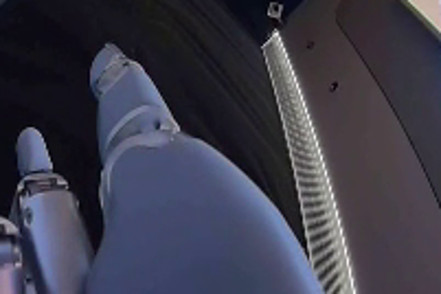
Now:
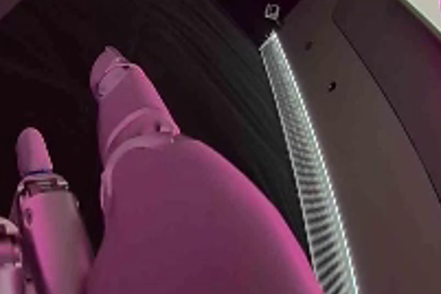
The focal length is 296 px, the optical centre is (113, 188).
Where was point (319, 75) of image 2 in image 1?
[320, 75]
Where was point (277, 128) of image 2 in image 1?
[277, 126]
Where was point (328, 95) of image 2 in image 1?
[329, 95]
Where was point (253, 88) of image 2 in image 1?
[254, 86]
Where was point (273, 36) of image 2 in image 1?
[275, 34]
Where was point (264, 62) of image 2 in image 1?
[266, 61]
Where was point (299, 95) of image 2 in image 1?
[300, 94]
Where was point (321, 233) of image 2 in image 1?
[320, 234]
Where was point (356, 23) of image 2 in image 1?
[358, 24]
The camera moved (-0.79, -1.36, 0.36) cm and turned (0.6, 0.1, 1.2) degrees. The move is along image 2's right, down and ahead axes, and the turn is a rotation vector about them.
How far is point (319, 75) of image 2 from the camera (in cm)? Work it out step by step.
Same point in image 1: (320, 75)
Lens distortion: too large to triangulate
Depth by eye ≈ 185.9 cm
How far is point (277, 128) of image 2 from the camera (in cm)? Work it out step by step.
Same point in image 1: (277, 126)
Lens distortion: too large to triangulate
Depth by eye ≈ 195.5 cm
